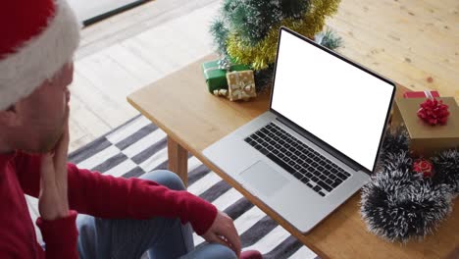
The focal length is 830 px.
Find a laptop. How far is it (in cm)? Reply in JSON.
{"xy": [309, 133], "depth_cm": 217.2}
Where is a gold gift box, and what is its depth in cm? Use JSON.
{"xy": [240, 85], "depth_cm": 228.6}
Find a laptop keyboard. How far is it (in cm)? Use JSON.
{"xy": [298, 159], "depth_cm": 212.4}
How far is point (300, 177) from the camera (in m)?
2.079
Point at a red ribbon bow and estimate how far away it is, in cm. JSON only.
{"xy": [433, 112], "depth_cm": 205.1}
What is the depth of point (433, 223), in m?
1.931
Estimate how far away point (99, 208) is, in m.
2.020
